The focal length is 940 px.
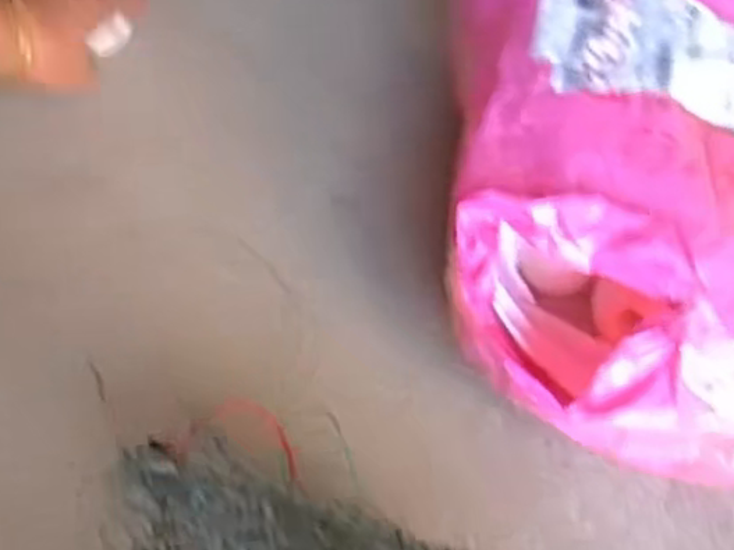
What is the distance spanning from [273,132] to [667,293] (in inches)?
13.07

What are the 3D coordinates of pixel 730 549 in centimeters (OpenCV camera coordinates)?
(19.2, 14.5, 48.4)

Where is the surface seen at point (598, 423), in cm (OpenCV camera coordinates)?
(10.8, 6.9, 43.1)

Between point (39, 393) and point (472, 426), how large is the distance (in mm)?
245

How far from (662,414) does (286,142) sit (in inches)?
13.37

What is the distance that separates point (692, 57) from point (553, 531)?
0.257m

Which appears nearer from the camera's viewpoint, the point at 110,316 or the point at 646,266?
the point at 646,266

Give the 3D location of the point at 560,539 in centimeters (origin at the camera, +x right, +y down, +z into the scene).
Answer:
(10.1, 13.7, 48.0)

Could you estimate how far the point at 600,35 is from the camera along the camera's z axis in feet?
1.612

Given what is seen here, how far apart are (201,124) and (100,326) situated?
0.176 meters

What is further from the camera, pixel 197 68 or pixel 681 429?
pixel 197 68

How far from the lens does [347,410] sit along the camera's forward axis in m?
0.527

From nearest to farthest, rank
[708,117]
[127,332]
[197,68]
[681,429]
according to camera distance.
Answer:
[681,429] < [708,117] < [127,332] < [197,68]

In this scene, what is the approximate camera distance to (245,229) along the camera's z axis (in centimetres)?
61.0

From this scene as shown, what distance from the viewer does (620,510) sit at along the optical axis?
49.3cm

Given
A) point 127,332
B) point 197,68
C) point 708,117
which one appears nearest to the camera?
point 708,117

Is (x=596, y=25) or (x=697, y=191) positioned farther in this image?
(x=596, y=25)

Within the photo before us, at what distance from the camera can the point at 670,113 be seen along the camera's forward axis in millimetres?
461

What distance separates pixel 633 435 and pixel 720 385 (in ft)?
0.152

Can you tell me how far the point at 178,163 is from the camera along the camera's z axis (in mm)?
639

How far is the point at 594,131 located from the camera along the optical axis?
18.33 inches

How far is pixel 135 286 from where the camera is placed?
580 mm

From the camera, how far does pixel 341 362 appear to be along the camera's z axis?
0.551 meters
